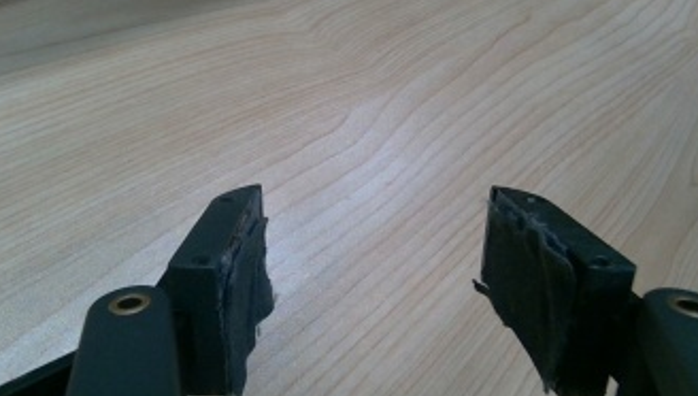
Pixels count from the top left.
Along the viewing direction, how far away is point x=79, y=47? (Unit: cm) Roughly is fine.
18 centimeters, roughly.
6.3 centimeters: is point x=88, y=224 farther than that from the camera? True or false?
true
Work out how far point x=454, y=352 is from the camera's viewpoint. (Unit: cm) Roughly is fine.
16 centimeters or so.
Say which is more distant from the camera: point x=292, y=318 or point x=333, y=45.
Point x=333, y=45 is deeper.
